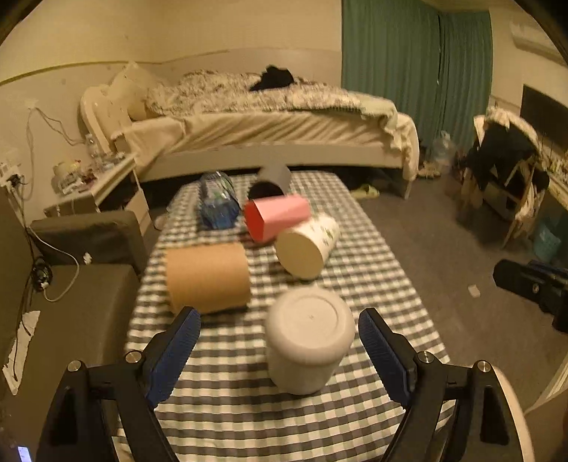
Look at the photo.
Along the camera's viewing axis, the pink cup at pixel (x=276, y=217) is 34.0 cm out.
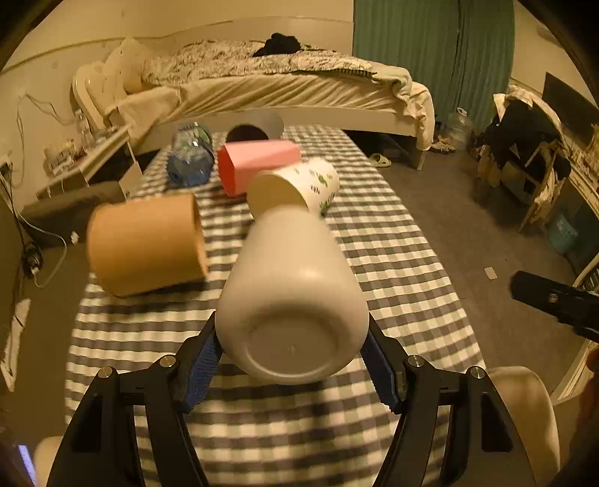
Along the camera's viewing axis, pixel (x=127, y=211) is 13.9 cm out.
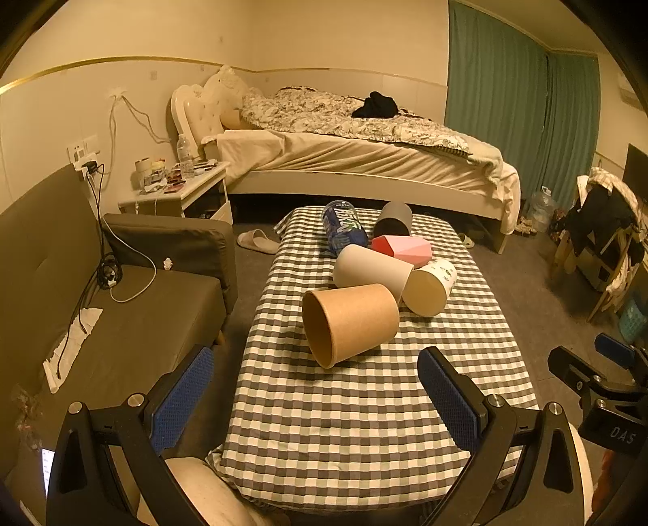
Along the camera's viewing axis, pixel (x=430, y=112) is 206.6 cm out.
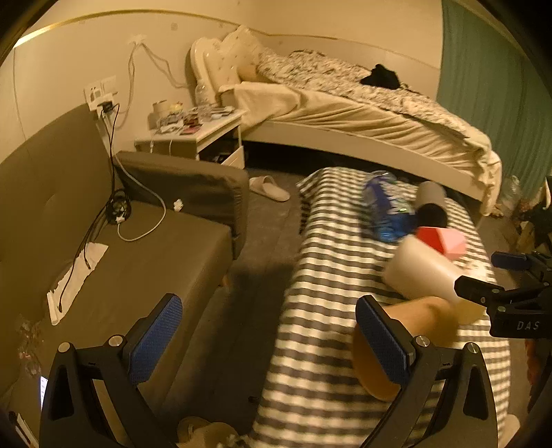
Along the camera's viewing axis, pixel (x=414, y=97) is 106.4 cm out.
